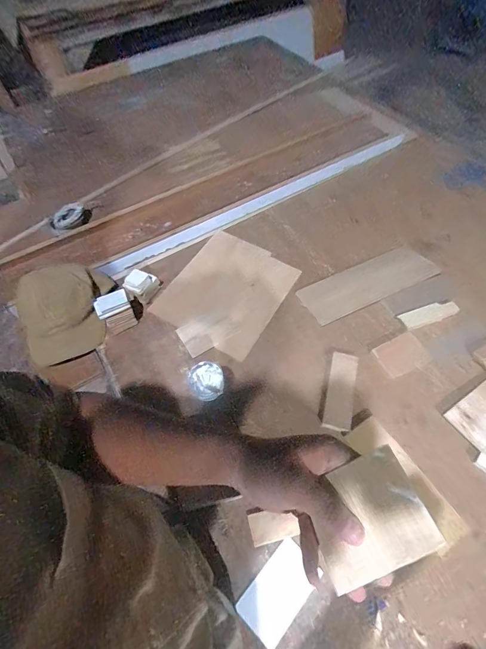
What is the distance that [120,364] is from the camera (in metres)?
0.74

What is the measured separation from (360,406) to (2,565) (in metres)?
0.60

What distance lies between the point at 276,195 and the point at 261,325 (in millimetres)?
408

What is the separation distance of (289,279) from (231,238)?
0.20 m

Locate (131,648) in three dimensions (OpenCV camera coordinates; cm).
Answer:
(-7.8, 22.6, 24.0)

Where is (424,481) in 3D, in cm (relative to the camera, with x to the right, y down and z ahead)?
(31.3, 27.1, 59.3)

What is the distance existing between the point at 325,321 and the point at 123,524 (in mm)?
569

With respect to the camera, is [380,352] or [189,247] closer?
[380,352]

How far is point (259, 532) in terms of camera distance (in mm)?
567

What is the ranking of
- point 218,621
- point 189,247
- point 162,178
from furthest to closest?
point 162,178 > point 189,247 > point 218,621

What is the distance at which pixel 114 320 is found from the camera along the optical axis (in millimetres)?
738

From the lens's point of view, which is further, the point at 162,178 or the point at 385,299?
the point at 162,178

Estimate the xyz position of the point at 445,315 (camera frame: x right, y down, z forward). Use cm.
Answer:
(44.7, -1.9, 75.6)

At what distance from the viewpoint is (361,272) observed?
83.4 cm

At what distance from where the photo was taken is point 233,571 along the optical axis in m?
0.54

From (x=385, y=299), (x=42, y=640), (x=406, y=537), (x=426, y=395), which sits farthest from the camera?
(x=385, y=299)

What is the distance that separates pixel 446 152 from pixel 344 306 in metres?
0.71

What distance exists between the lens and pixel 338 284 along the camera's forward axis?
0.82m

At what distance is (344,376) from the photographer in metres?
0.70

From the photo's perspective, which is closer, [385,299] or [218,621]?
[218,621]

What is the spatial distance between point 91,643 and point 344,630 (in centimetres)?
45.4

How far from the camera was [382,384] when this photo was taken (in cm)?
69.9

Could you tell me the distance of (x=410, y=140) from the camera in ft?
3.48
